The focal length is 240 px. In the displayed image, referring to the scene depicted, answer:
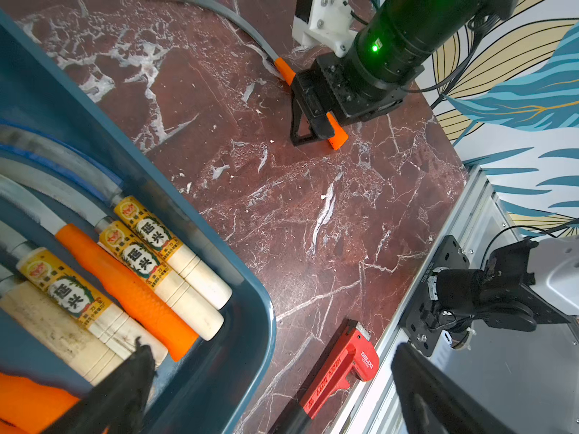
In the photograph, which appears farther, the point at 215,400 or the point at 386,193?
the point at 386,193

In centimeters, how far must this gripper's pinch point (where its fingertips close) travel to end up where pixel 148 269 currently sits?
15.6

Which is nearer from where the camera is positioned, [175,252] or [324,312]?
[175,252]

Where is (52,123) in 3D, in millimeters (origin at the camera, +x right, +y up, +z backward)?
(-208, 77, -198)

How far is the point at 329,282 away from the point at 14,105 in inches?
14.20

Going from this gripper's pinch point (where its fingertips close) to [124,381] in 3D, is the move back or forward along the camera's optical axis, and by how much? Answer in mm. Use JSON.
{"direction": "back", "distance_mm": 23}

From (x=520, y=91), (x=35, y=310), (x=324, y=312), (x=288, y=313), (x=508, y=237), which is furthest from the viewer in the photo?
(x=508, y=237)

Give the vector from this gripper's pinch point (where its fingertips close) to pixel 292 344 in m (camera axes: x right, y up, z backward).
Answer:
(0.010, -0.091, -0.192)

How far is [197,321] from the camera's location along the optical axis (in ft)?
0.694

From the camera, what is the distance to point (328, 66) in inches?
9.54

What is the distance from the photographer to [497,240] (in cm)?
55.5

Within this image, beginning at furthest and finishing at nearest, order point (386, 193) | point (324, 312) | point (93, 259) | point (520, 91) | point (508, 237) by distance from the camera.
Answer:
point (508, 237) → point (520, 91) → point (386, 193) → point (324, 312) → point (93, 259)

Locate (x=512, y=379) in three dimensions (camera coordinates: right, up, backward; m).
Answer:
(0.412, -0.284, -0.481)

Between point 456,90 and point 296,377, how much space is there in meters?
0.586

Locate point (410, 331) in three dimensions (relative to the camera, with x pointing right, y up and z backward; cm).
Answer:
(17.6, -15.8, -37.1)

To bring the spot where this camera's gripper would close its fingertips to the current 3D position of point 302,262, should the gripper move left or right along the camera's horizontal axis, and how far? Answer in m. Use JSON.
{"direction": "right", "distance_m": 0.022}

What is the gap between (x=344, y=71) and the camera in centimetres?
24.8

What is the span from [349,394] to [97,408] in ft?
1.066

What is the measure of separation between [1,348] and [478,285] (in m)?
0.510

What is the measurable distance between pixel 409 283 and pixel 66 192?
17.67 inches

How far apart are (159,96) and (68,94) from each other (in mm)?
108

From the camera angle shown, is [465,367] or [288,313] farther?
[465,367]

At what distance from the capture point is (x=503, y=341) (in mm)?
490

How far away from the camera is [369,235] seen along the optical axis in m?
0.378

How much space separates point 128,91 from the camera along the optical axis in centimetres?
24.2

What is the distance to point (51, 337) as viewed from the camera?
164 millimetres

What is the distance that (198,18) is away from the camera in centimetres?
29.6
